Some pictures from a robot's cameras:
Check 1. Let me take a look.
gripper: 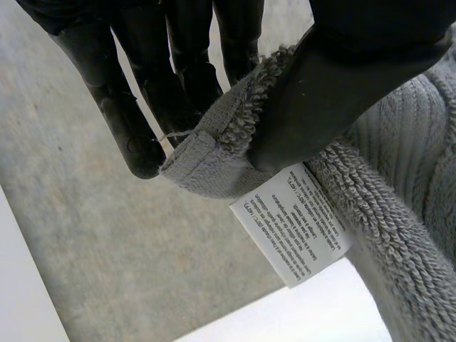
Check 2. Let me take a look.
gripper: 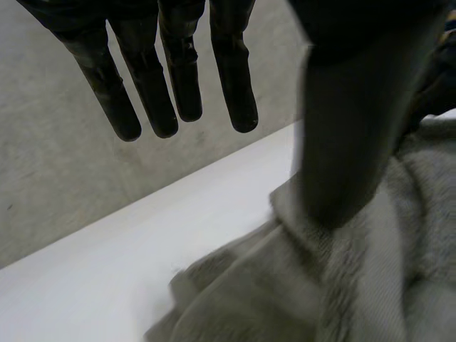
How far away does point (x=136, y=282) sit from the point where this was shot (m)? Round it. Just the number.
0.34

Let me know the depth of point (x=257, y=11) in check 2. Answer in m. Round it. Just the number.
0.76

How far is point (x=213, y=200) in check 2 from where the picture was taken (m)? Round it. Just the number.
0.49

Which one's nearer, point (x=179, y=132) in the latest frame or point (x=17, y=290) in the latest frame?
point (x=17, y=290) in the latest frame

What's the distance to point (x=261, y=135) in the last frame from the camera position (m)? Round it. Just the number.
0.80

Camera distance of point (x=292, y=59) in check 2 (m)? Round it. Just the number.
0.83

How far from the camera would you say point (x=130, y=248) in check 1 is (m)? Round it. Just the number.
0.59

